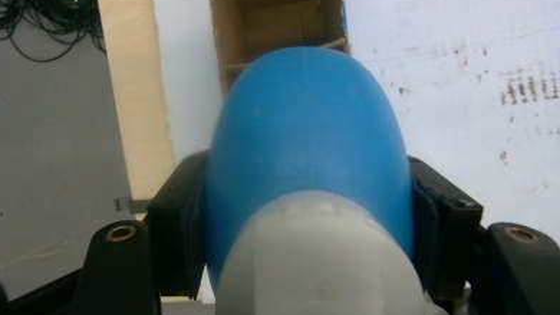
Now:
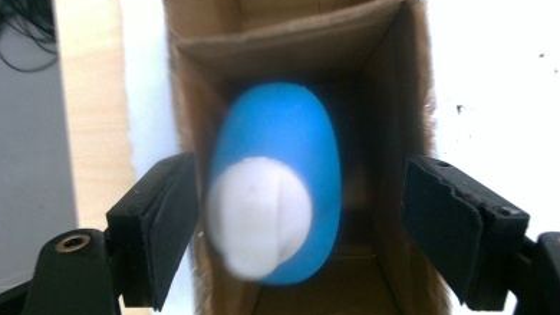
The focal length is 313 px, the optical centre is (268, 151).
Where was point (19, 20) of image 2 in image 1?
[32, 13]
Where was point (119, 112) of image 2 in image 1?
[157, 100]
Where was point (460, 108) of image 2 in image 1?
[401, 90]
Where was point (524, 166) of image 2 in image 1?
[446, 129]
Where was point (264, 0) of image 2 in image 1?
[262, 15]
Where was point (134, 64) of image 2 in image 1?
[166, 63]
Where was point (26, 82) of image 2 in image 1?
[42, 72]
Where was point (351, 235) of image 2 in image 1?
hidden
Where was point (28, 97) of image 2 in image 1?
[45, 85]
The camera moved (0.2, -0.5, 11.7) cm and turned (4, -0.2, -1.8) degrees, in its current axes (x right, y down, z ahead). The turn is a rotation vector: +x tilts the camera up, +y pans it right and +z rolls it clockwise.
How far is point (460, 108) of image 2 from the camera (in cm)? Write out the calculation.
In image 1: (401, 90)
Lens distortion: small
With the camera's turn undone = (401, 90) rotated by (-4, 0.2, 1.8) degrees = (402, 117)
Parallax in x = 402 − 460 = -58 px
Pixels from centre = 402 − 268 = 134 px
Depth = (focal length × move right − pixels from centre × move ahead) ÷ parallax = (313 × 0.2 − 134 × 11.7) ÷ (-58) = (62.6 − 1567.8) ÷ (-58) = -1505.2 ÷ (-58) = 26.0 cm
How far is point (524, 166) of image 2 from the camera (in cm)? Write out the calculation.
In image 1: (446, 129)
Lens distortion: small
With the camera's turn undone = (446, 129) rotated by (-4, 0.2, 1.8) degrees = (447, 156)
Parallax in x = 447 − 524 = -77 px
Pixels from centre = 447 − 268 = 179 px
Depth = (focal length × move right − pixels from centre × move ahead) ÷ parallax = (313 × 0.2 − 179 × 11.7) ÷ (-77) = (62.6 − 2094.3) ÷ (-77) = -2031.7 ÷ (-77) = 26.4 cm
